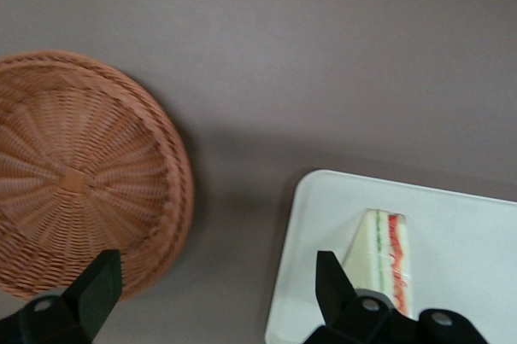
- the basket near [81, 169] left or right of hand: Left.
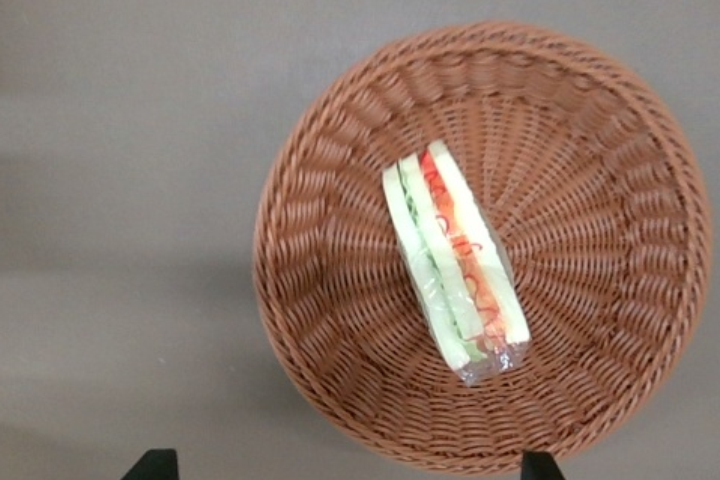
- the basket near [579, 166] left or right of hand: Right.
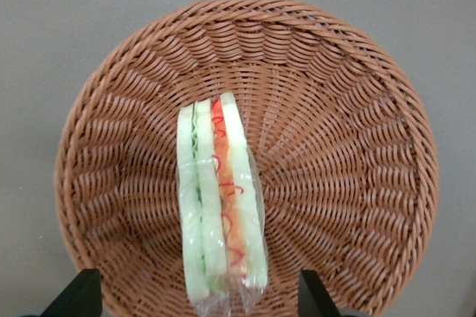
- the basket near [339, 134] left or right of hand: Right.
